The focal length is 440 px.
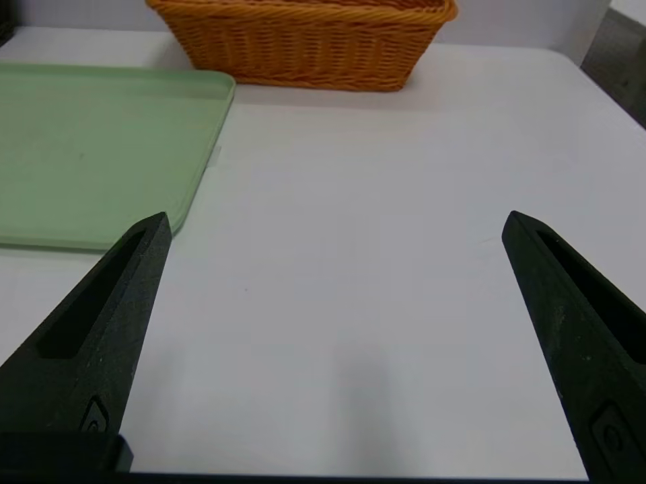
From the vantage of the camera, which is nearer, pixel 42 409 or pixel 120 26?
pixel 42 409

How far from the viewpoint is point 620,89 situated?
2.800 feet

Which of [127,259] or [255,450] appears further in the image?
[255,450]

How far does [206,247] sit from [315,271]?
72 millimetres

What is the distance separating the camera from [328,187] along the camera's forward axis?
13.18 inches

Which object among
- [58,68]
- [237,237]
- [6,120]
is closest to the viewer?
[237,237]

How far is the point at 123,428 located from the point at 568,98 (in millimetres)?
509

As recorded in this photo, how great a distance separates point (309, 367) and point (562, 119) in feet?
1.219

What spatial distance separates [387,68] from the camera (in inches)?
17.20

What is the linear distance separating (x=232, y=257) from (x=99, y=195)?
11.9cm

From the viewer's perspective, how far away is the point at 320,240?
289 mm

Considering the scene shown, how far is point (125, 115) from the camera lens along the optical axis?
39.5 cm

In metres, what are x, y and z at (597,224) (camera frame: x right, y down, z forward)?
(0.194, -0.013, 0.320)

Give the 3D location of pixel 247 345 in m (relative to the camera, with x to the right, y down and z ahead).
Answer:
(-0.040, 0.054, 0.226)

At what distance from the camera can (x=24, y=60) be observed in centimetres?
48.0

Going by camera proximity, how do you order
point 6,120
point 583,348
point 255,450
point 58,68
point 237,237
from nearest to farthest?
point 583,348 → point 255,450 → point 237,237 → point 6,120 → point 58,68

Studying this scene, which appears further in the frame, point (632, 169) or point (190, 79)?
point (190, 79)

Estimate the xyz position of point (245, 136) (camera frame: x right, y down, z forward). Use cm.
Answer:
(-6.9, -9.3, 38.3)

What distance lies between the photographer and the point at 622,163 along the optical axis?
383 mm

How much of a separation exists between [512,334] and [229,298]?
0.159 meters

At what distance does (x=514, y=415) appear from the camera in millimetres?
208

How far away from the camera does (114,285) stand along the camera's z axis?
8.9cm

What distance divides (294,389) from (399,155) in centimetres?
23.2
